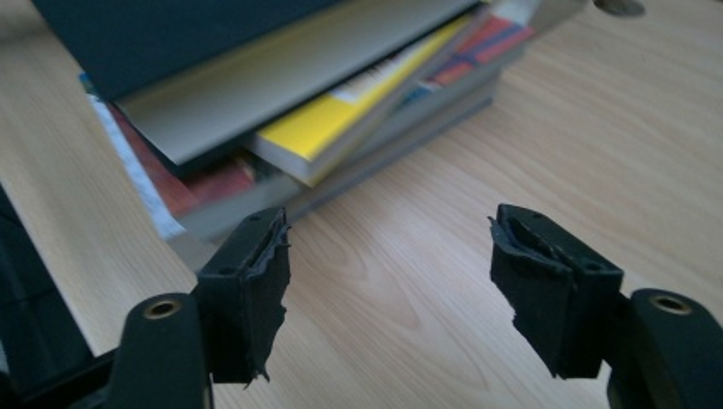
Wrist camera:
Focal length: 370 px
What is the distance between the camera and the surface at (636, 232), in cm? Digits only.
21.5
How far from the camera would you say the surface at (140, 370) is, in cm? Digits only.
5.3
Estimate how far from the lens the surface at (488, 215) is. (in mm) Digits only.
220
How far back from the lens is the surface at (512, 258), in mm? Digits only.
87
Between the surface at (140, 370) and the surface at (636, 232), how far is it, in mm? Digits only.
252
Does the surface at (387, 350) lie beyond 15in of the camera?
No
